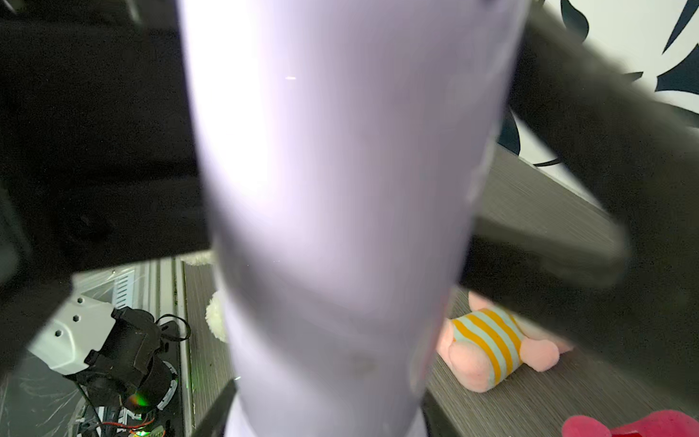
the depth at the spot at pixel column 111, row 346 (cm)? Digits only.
33.7
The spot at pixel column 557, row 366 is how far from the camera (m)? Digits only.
0.411
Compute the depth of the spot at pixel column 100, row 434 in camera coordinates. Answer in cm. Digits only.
39.0
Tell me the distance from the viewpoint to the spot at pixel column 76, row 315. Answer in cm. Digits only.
31.6
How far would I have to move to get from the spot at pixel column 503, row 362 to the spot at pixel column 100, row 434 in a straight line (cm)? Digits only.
48.9
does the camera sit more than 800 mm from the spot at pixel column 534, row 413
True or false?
False.
